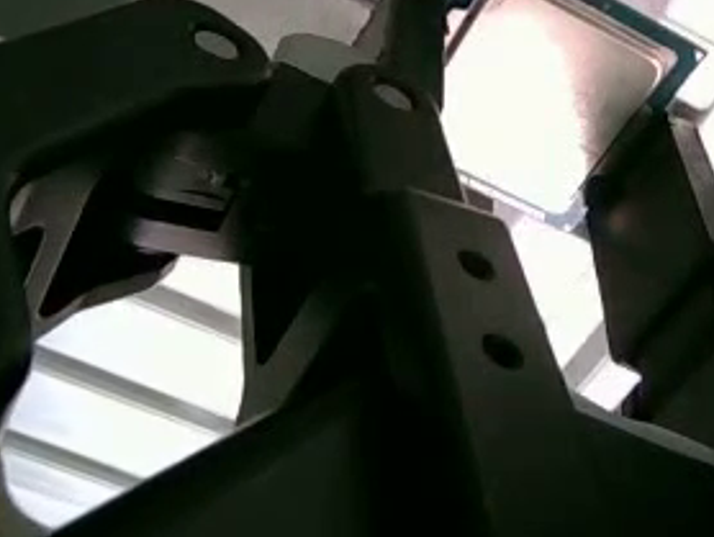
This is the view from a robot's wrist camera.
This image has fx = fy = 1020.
Input: Tell me the distance from the viewpoint to the cpu near [553, 83].
Output: The range from the camera to the cpu near [553, 83] is 149 mm.
Input: Find the depth of the spot at [602, 47].
Output: Seen from the camera, the spot at [602, 47] lies at a depth of 145 mm.
Input: What is the distance between the camera and the spot at [247, 535]?
Output: In camera coordinates, the spot at [247, 535] has a depth of 69 mm.
Input: Depth of the spot at [676, 515] from the viewer?
Output: Along the camera's viewing axis, the spot at [676, 515] is 83 mm out.
